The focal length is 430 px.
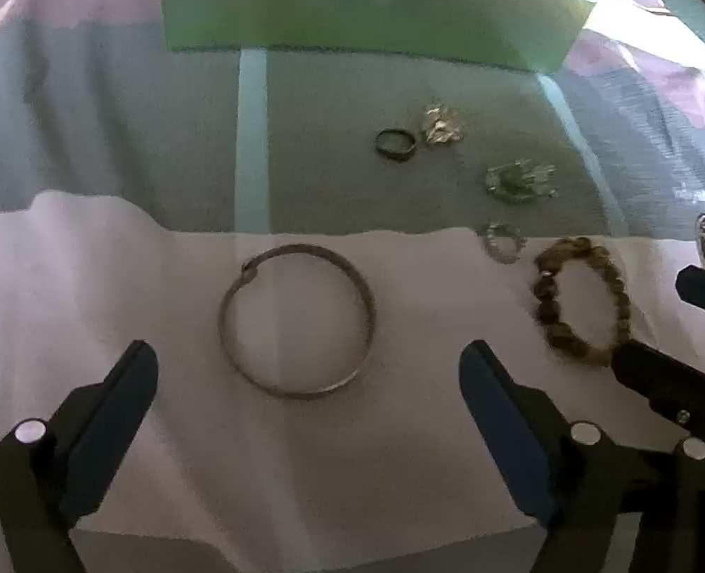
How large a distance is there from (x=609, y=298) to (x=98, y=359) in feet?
0.763

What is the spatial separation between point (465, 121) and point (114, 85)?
0.646 ft

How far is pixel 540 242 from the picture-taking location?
20.1cm

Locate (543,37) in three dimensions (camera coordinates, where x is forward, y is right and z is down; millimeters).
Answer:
(233, 133, -159)

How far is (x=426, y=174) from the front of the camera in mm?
203

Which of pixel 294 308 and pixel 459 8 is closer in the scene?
pixel 294 308

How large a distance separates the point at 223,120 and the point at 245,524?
176 mm

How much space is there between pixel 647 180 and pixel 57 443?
339 millimetres

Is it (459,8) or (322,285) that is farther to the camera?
(459,8)

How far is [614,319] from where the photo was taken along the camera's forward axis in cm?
19.2

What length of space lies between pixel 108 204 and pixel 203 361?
0.080 metres

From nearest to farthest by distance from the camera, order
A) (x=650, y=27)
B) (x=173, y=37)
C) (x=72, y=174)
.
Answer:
(x=72, y=174)
(x=173, y=37)
(x=650, y=27)

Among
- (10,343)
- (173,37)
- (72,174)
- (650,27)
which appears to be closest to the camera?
(10,343)

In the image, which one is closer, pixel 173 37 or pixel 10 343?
pixel 10 343

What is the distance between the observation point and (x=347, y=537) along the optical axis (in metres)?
0.131

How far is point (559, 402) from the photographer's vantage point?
0.168 meters

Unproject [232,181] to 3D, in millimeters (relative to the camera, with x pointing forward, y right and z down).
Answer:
(178, -52, -45)

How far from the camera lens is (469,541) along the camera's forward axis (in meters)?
0.137

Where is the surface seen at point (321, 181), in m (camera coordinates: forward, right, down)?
(0.188, -0.014, -0.046)

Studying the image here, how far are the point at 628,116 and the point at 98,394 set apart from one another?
0.373m

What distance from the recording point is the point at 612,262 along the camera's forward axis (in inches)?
8.12

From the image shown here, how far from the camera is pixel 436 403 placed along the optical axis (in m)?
0.158

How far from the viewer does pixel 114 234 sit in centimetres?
15.5
